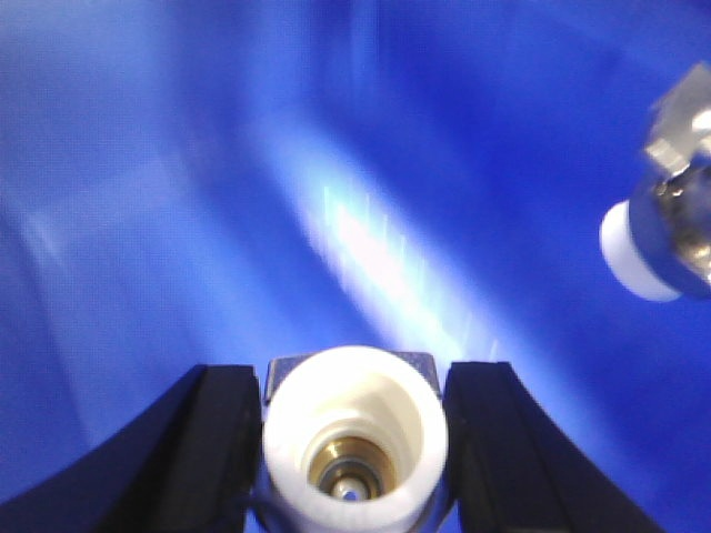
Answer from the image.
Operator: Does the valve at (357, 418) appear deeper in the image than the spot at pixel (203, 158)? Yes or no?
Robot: no
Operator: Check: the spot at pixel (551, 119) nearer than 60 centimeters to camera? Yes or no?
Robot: yes
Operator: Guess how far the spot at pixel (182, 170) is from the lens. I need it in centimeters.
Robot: Roughly 38.5 centimeters from the viewpoint.
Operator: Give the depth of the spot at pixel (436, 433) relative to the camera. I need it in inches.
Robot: The camera is 3.7 inches from the spot at pixel (436, 433).
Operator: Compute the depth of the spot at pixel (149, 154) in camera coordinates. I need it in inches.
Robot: About 14.6 inches.
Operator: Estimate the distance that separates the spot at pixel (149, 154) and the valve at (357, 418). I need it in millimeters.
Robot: About 309 millimeters apart.
